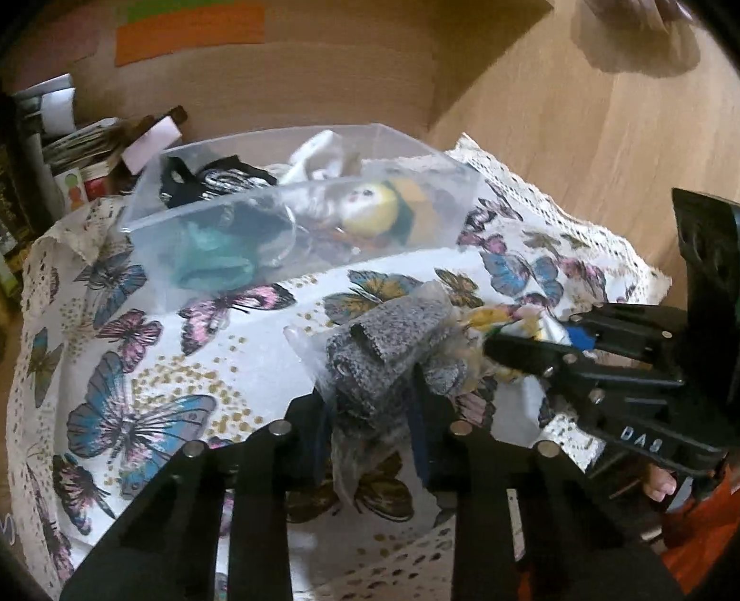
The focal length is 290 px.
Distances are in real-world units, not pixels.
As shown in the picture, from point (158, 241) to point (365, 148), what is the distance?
0.874 ft

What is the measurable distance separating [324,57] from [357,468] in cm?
47.7

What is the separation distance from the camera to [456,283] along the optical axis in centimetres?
22.4

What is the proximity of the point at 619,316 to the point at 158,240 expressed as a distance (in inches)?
10.82

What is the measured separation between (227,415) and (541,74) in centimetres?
50.2

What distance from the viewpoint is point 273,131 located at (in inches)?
9.84

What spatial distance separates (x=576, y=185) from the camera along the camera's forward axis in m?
0.298

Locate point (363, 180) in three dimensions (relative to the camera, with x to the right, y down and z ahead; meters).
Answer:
(-0.004, -0.074, 0.171)

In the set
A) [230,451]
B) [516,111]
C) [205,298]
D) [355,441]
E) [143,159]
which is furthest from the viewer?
[516,111]

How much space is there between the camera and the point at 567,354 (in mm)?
113

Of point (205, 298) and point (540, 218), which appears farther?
point (540, 218)

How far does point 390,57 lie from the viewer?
14.04 inches

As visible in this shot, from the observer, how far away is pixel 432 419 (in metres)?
0.084

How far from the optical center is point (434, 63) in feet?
1.288

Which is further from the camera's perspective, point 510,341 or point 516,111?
point 516,111

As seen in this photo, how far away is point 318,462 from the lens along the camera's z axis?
70 mm

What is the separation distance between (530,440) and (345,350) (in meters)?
0.110

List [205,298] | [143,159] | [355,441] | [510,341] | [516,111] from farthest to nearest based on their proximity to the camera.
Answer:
[516,111] → [143,159] → [205,298] → [510,341] → [355,441]

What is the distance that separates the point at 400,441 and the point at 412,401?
0.037 m

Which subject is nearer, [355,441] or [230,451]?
[230,451]

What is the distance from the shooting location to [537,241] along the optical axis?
294 millimetres

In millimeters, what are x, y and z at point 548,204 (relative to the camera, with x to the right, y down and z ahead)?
(252, -136, 342)

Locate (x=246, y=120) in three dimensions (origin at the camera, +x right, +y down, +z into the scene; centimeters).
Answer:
(-17.3, -25.2, 32.8)
